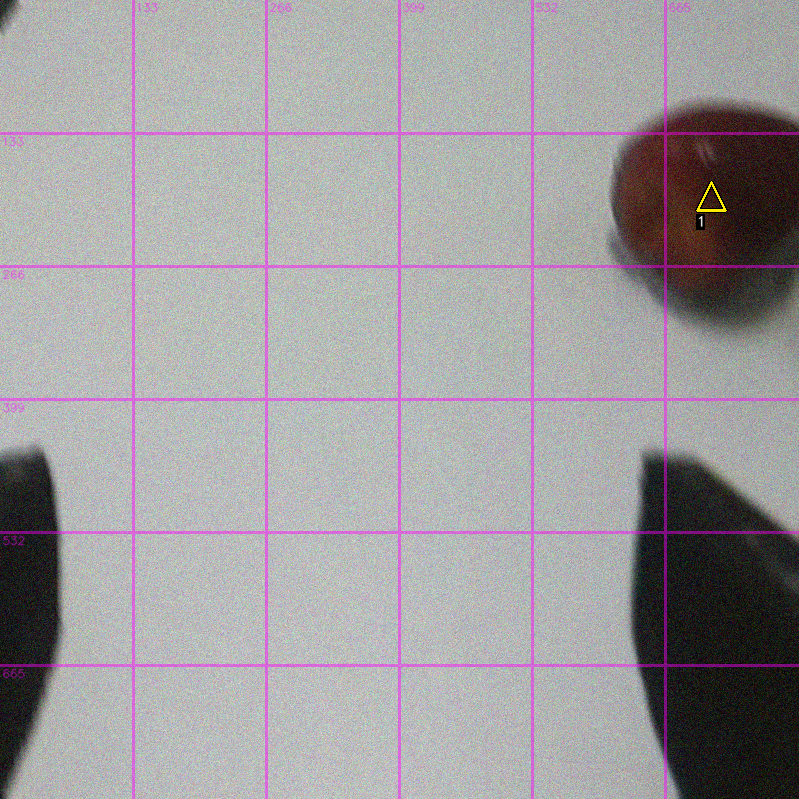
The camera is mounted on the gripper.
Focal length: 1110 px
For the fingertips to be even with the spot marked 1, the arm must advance 304 millimeters.
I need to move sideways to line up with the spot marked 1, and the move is 143 millimeters right.
